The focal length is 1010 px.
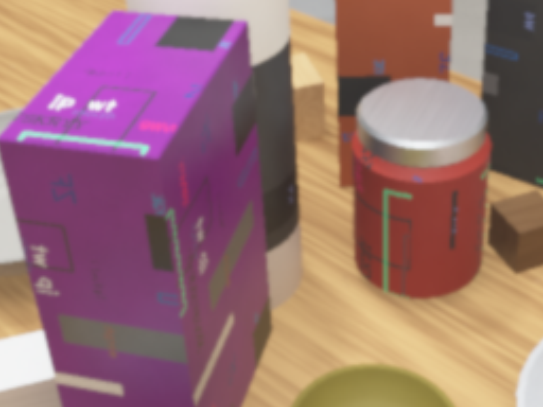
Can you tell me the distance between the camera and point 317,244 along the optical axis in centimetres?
58.8

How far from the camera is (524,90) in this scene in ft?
1.926

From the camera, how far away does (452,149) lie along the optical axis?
48.7 cm

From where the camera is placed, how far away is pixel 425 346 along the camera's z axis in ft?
1.703

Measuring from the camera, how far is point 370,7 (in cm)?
55.6

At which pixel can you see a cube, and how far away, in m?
(527, 232), 0.542 m

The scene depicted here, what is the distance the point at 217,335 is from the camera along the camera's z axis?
0.440 meters

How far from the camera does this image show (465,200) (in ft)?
1.662

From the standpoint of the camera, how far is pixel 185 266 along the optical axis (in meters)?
0.388
